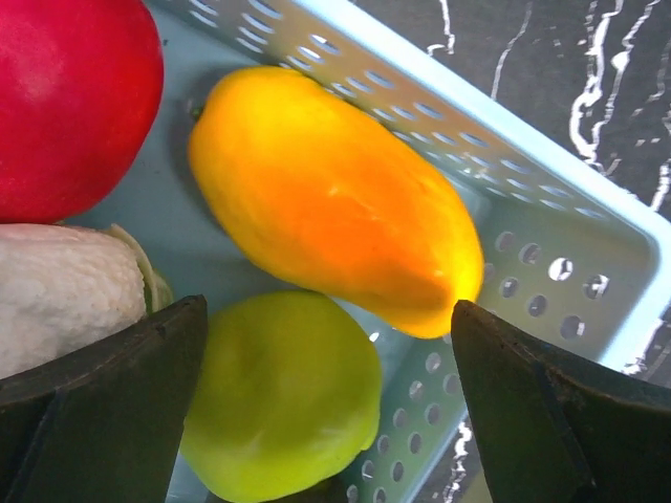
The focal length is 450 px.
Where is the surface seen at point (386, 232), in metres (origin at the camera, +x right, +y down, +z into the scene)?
(0.015, -0.006, 0.133)

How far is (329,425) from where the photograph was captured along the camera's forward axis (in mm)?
140

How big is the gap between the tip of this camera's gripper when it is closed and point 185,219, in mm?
67

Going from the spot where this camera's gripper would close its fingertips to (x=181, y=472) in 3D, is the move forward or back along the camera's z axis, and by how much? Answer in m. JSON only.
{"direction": "forward", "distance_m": 0.060}

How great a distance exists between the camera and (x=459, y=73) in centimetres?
18.3

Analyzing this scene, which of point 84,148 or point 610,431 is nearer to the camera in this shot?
point 610,431

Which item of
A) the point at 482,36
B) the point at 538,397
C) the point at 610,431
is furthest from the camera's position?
the point at 482,36

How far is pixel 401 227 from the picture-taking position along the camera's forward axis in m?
0.134

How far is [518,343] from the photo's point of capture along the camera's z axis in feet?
0.337

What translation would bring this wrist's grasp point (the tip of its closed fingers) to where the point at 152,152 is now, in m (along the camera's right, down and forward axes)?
(-0.063, -0.055, 0.014)

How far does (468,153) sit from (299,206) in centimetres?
5.5

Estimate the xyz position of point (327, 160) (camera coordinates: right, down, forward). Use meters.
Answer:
(-0.002, -0.026, 0.131)

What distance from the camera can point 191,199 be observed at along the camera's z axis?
17.2 centimetres

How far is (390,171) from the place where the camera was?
0.443ft

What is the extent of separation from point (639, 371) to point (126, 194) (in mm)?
278

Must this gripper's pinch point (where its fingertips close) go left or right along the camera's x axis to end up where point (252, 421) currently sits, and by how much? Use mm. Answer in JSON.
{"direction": "left", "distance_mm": 22}

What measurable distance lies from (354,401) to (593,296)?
8.1 centimetres

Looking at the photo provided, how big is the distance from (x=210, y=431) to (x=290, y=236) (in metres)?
0.065

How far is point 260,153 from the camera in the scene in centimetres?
13.0

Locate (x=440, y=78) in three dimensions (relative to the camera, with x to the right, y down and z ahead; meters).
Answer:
(0.024, -0.040, 0.105)

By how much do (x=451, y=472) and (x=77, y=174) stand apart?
23.3 cm

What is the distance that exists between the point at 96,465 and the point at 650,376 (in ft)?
0.939

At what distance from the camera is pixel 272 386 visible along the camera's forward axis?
13.8 cm

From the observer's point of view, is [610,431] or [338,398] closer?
[610,431]

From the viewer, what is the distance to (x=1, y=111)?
94 millimetres

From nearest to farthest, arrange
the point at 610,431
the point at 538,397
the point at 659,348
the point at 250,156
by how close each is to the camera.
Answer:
the point at 610,431 → the point at 538,397 → the point at 250,156 → the point at 659,348

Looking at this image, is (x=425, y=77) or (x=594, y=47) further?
(x=594, y=47)
